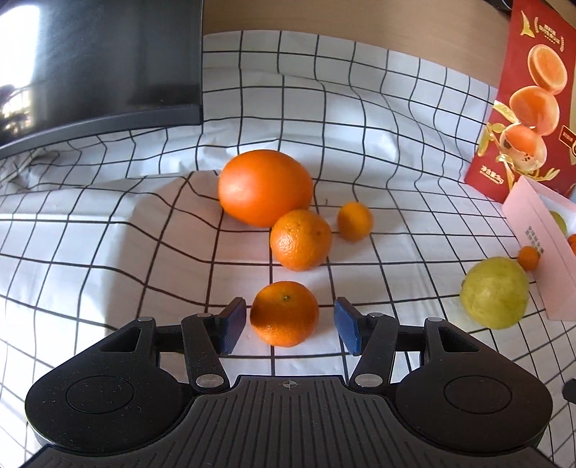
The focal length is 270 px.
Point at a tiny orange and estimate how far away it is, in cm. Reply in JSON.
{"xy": [354, 220], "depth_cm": 22.6}
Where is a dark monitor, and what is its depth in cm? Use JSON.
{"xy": [97, 61], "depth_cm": 15.0}
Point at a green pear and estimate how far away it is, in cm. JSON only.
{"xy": [495, 292], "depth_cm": 15.4}
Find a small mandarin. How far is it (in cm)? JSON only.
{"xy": [285, 313], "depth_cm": 15.0}
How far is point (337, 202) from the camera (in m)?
0.283
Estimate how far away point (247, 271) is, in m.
0.211
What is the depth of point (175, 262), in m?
0.191
